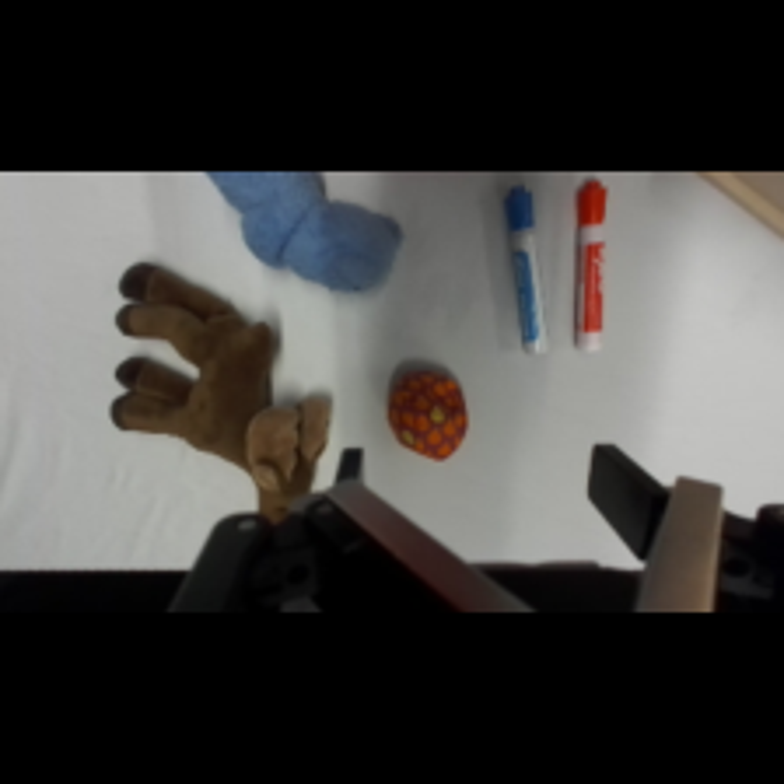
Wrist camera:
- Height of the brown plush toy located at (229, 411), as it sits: 6 cm.
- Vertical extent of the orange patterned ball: 5 cm.
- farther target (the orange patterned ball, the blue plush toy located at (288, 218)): The orange patterned ball.
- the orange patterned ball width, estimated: 6 cm.
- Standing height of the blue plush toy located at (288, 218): 6 cm.
